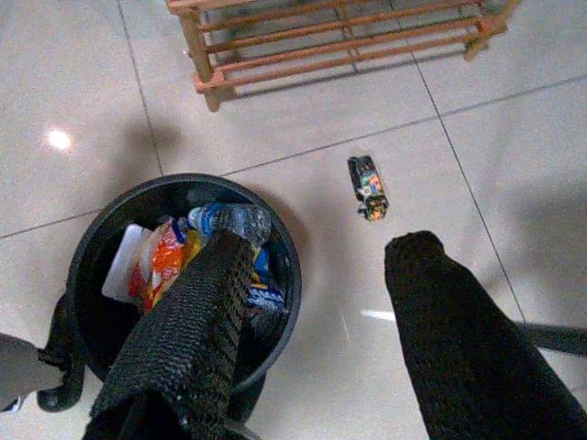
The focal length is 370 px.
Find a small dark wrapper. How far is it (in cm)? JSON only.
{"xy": [368, 188], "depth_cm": 67.1}
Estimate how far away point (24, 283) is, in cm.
63.2
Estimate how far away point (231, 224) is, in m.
0.43
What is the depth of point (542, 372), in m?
0.06
